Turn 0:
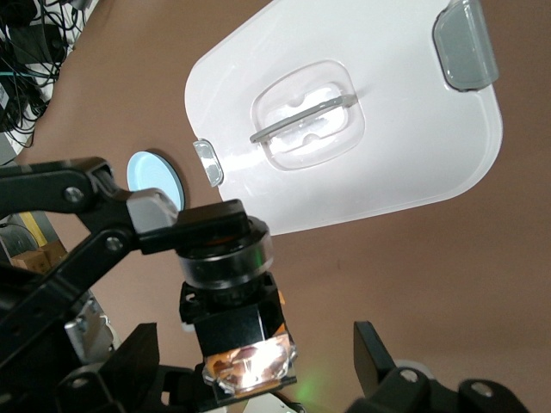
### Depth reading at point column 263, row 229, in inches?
7.6 inches.

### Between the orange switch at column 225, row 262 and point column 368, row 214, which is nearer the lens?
The orange switch at column 225, row 262.

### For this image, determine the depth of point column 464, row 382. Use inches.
4.0 inches.

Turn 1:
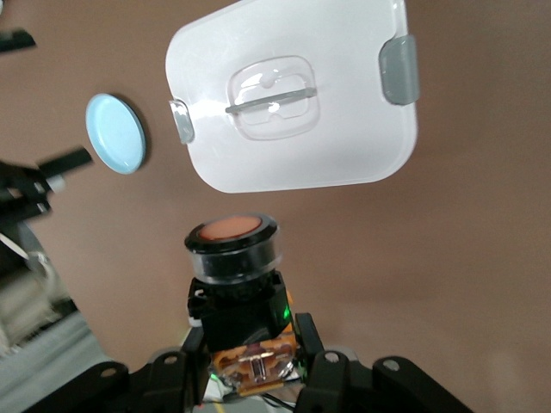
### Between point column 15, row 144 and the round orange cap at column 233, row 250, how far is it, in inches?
49.7 inches.

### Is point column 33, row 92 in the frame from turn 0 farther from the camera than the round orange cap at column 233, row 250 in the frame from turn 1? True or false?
True.

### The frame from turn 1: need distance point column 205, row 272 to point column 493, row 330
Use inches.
24.8 inches.

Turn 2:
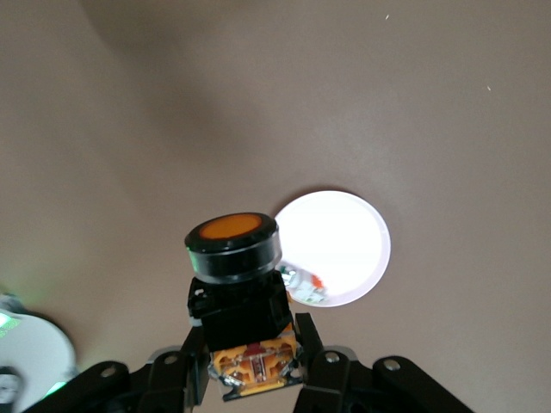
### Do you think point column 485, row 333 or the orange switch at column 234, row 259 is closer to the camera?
The orange switch at column 234, row 259.

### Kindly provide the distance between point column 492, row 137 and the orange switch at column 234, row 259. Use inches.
19.0 inches.

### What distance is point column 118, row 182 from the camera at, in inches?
19.3 inches.

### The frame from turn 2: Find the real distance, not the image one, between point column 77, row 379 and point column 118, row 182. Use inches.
16.9 inches.

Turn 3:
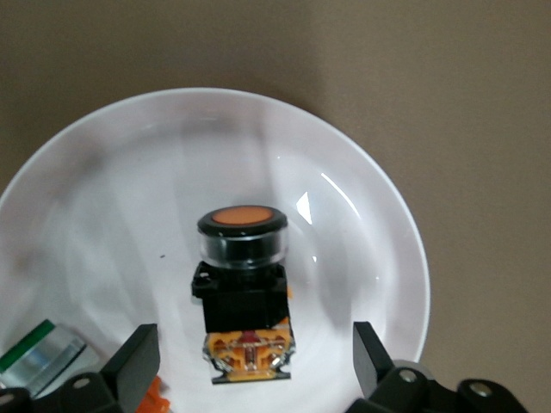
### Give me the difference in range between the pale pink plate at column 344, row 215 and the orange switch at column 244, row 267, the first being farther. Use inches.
0.9 inches.

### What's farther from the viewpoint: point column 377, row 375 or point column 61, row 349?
Point column 61, row 349.

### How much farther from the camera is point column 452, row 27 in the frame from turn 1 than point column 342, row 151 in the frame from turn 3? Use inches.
12.0 inches.

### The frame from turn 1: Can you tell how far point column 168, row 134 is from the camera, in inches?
28.9 inches.

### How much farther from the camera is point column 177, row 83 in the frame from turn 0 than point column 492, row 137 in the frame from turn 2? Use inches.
7.1 inches.

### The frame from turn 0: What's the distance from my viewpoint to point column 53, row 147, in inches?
39.5 inches.

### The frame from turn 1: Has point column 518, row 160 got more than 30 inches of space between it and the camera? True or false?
False.

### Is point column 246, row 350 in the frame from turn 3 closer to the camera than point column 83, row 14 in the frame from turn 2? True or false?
True.

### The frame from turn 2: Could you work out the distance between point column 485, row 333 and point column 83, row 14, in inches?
30.0 inches.

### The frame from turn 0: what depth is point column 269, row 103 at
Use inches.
14.9 inches.

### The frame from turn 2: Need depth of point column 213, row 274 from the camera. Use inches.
4.7 inches.

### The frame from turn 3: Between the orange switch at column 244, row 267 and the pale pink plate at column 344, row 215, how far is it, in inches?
2.0 inches.

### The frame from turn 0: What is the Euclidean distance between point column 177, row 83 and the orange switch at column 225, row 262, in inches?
22.1 inches.

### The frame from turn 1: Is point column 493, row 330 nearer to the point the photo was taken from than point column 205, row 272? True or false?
False.

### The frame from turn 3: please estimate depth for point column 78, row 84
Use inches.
5.3 inches.

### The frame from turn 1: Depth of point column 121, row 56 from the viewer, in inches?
27.9 inches.

